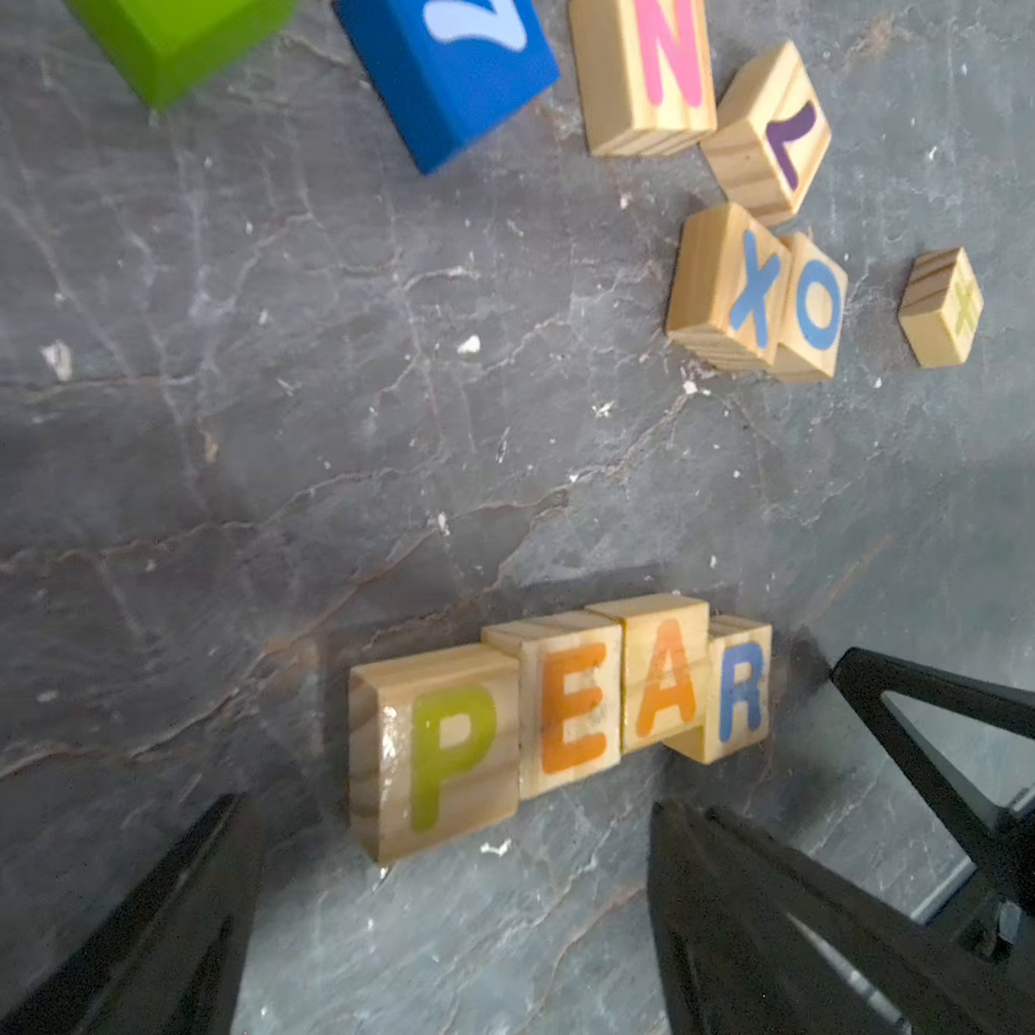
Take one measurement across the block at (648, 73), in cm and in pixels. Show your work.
Actual size: about 3.1 cm
Edge pixels: (578, 82), (710, 66)
Apparent size = sqrt((710 - 578)^2 + (82 - 66)^2) = 133 px
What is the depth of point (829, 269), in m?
0.17
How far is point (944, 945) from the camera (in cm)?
11.1
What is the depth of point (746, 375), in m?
0.17
